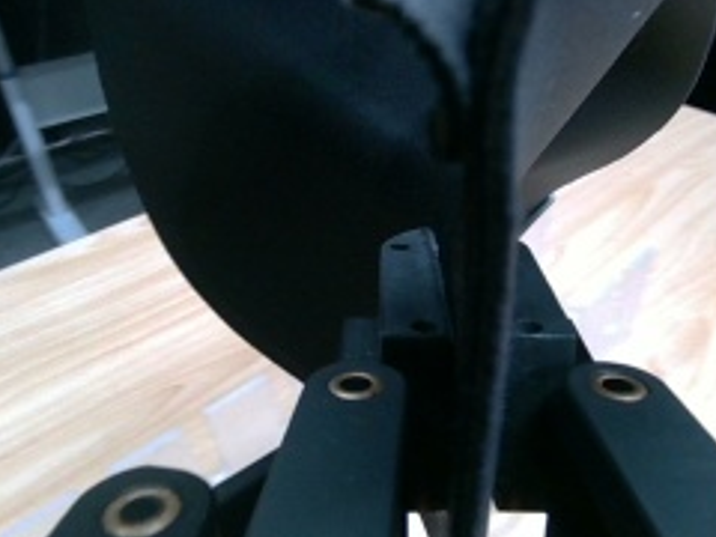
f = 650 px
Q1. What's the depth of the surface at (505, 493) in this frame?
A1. 0.080 meters

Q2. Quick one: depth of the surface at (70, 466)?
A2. 0.311 meters

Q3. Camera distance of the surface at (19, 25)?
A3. 1.555 meters

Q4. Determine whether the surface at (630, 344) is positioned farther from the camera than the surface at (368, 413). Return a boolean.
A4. True

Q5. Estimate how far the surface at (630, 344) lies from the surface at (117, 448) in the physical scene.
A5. 0.275 meters

